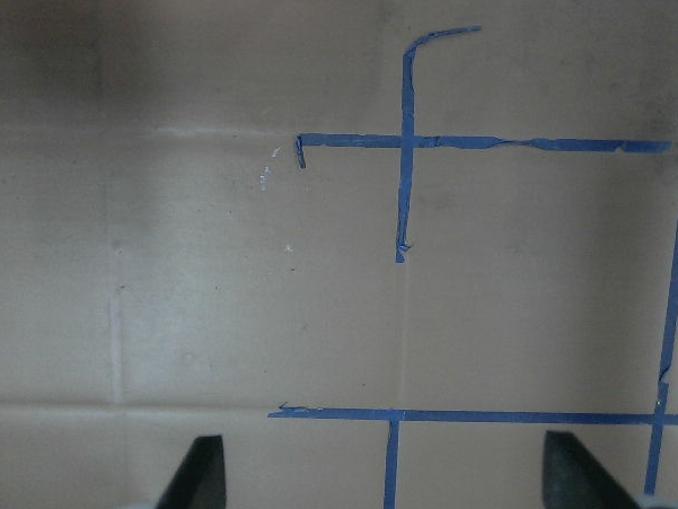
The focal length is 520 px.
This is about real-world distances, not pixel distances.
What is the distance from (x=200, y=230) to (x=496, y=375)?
0.948 feet

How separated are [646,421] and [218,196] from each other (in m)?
0.43

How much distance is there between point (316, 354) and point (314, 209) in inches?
5.06

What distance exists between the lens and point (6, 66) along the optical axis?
16.88 inches

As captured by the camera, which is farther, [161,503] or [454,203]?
[454,203]

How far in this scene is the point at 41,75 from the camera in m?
0.43

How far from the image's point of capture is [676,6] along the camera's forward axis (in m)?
0.42

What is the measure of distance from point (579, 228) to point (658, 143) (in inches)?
3.69

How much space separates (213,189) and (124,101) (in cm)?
10.1

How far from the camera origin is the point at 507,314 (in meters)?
0.46

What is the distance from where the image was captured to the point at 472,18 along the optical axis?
16.57 inches

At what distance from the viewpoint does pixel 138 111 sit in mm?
434

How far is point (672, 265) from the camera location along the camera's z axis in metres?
0.45

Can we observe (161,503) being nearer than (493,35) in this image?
Yes

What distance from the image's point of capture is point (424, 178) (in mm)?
440

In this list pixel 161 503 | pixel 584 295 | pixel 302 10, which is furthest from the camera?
pixel 584 295

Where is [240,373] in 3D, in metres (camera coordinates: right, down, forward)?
(-0.087, 0.105, 0.467)

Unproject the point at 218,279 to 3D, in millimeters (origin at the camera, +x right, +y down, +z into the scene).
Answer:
(-104, 21, 454)

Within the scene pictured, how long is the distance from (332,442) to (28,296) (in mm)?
297

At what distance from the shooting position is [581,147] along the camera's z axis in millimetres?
436

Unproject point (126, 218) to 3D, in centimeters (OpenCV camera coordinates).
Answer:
(-18.0, -3.1, 44.7)

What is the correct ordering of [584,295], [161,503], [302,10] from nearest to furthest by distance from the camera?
[161,503]
[302,10]
[584,295]

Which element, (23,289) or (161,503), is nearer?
(161,503)
